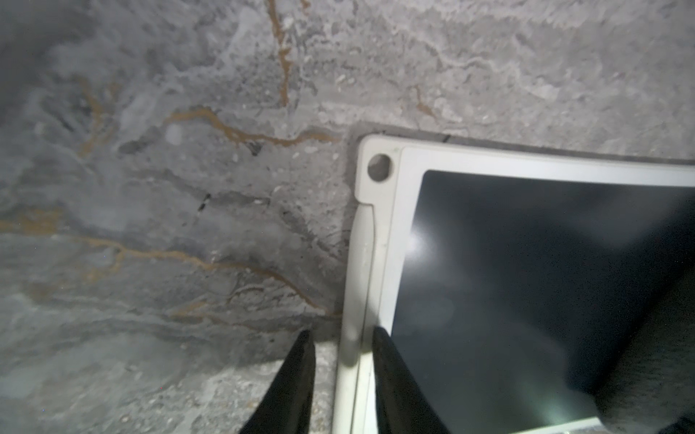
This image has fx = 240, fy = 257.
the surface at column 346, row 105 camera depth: 6.7cm
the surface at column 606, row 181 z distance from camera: 9.0cm
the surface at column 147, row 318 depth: 7.3cm
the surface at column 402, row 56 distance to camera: 6.6cm
